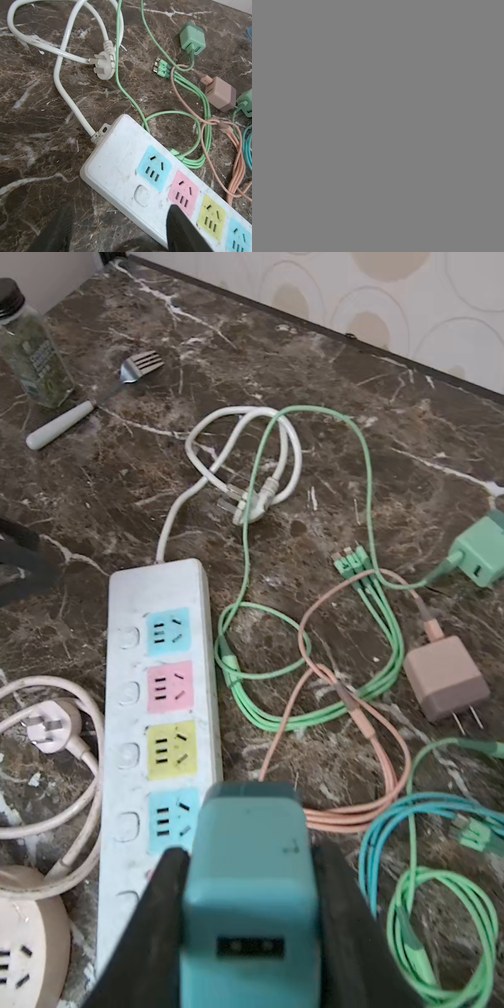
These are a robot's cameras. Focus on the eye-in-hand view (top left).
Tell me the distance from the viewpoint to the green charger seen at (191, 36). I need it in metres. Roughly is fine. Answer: 0.31
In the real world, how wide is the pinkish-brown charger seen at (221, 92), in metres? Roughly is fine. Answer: 0.04
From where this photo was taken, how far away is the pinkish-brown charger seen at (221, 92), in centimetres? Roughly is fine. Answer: 29
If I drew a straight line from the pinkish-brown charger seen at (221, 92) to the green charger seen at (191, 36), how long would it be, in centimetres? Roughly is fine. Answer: 11
